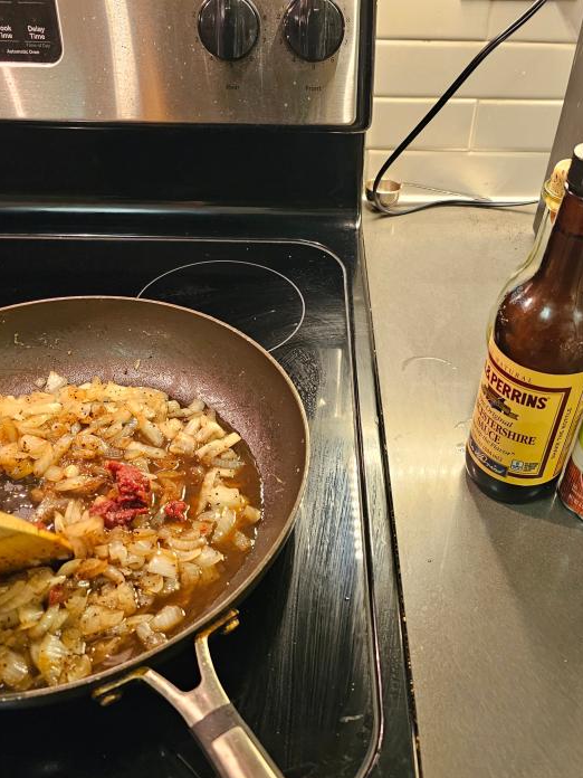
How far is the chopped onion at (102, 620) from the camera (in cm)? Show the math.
Endpoints: (80, 617), (124, 617)
True size ≈ 3.5 cm
Size in the image = 124 - 80 = 44 px
Focal length ≈ 720 px
Distance = focal length · true size / size in the image = 720 · 3.5 / 44 = 57.3 cm
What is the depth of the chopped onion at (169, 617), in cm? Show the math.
Endpoints: (154, 630), (181, 607)
True size ≈ 2.9 cm
Size in the image = √((181 - 154)² + (630 - 607)²) = 35 px
Distance = focal length · true size / size in the image = 720 · 2.9 / 35 = 59.7 cm
